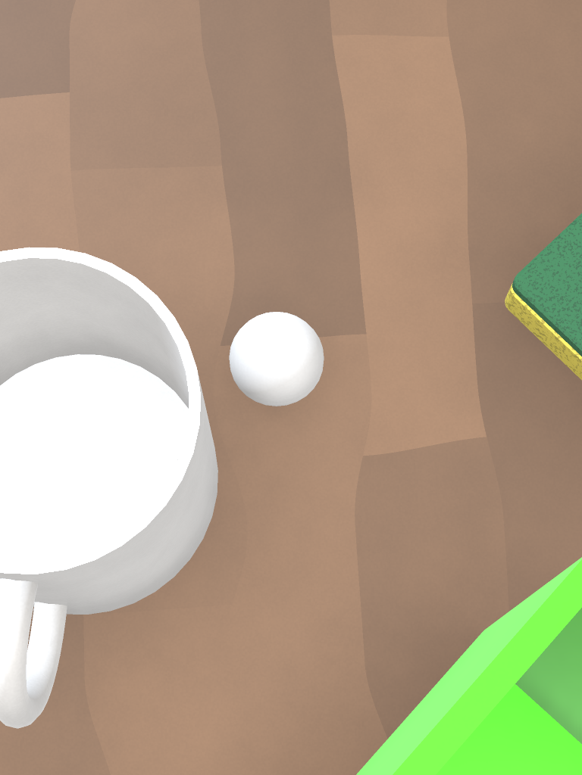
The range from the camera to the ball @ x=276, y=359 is 46.6 cm.
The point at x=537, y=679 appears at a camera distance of 43.2 cm.
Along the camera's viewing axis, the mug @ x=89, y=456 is 48.4 cm out.
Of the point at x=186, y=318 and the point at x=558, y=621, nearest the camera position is the point at x=558, y=621.
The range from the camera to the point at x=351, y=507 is 48.5 cm.
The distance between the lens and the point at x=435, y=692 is 42.6 cm.
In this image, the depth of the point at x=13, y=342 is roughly 46.4 cm.
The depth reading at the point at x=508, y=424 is 49.1 cm.
